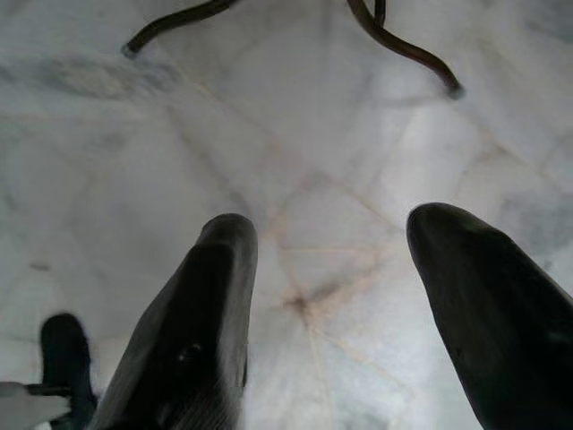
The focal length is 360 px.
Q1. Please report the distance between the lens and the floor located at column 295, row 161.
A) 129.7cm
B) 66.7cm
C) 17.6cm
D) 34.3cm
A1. B) 66.7cm

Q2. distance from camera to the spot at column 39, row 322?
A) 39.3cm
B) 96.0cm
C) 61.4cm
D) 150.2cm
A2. C) 61.4cm

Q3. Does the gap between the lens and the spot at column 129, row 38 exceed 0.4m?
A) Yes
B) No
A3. A) Yes

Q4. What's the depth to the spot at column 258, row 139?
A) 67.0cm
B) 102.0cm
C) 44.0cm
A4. A) 67.0cm

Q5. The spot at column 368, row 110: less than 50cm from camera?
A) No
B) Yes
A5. A) No

